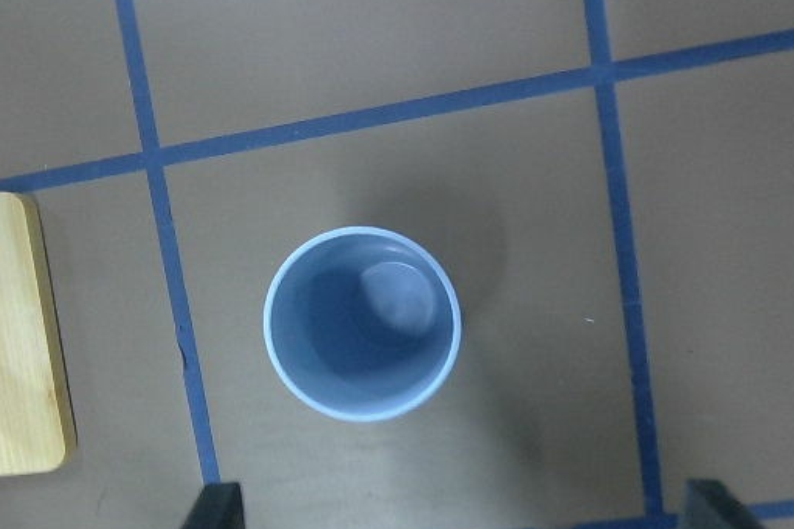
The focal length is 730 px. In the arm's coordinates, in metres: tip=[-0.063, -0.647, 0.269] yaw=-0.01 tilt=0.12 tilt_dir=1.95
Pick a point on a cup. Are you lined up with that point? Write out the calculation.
Cup: at (362, 311)
Going straight down, the gripper lands at: (459, 353)
Gap right in the image ≈ -0.051 m
Gap up in the image ≈ 0.022 m
Image right, in the arm's axes = (cos(yaw), sin(yaw)) = (cos(-0.01), sin(-0.01)) = (1.000, -0.010)
Image up, in the arm's axes = (-sin(yaw), cos(yaw)) = (0.010, 1.000)
Move = gap right × image right + gap up × image up = -0.051 × (1.000, -0.010) + 0.022 × (0.010, 1.000) = (-0.051, 0.023) m
Goal = tip + move = (-0.063, -0.647) + (-0.051, 0.023) = (-0.114, -0.624) m
Length of the move = √((-0.051)² + 0.023²) = 0.056 m
Lined up (within 0.02 m)? 0.056 ≥ 0.02, so no
